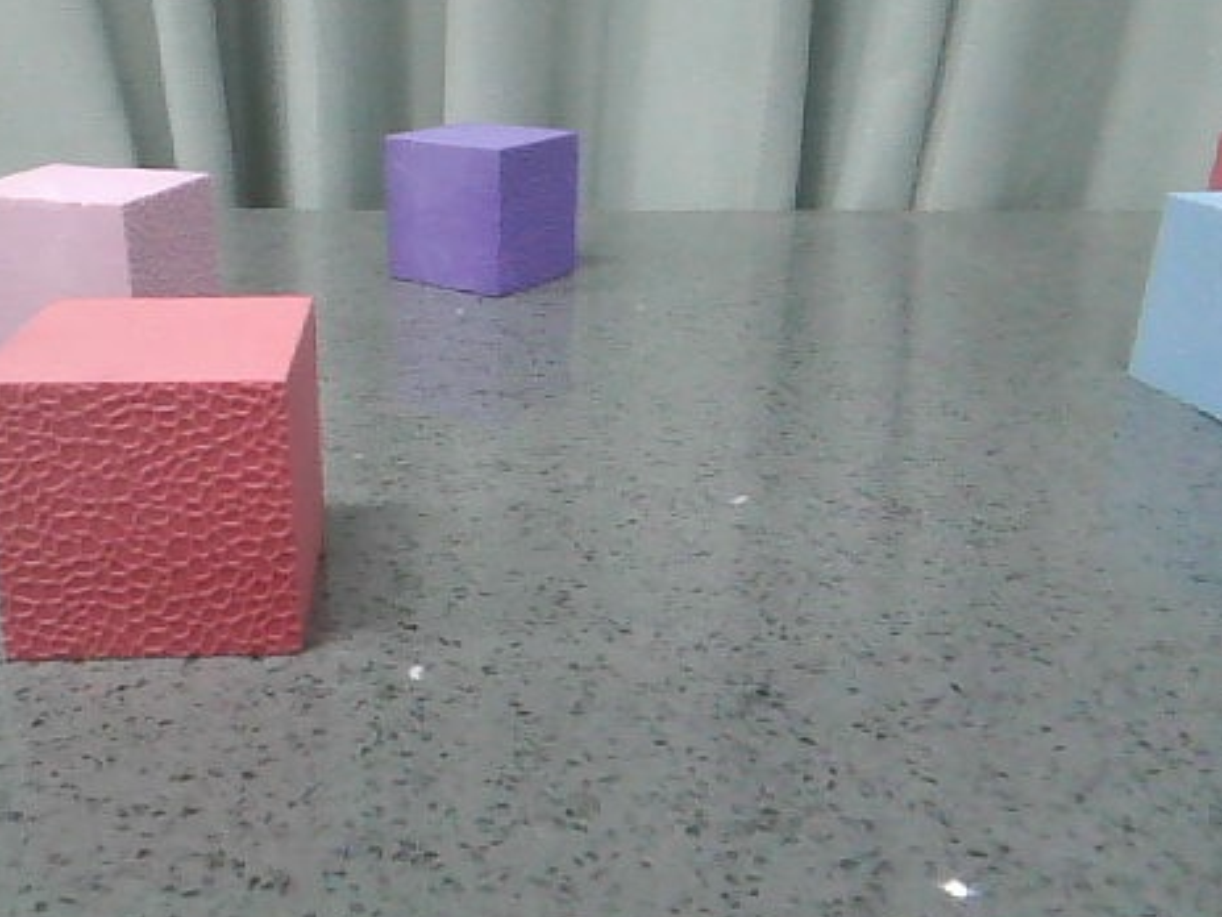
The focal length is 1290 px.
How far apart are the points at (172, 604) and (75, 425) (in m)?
0.041
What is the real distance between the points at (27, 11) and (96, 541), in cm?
50.6
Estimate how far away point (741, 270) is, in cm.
70.6
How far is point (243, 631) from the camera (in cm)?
26.4
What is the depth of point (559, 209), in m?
0.549
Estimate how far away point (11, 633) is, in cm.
26.2
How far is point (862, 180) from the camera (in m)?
0.692
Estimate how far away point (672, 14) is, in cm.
68.1
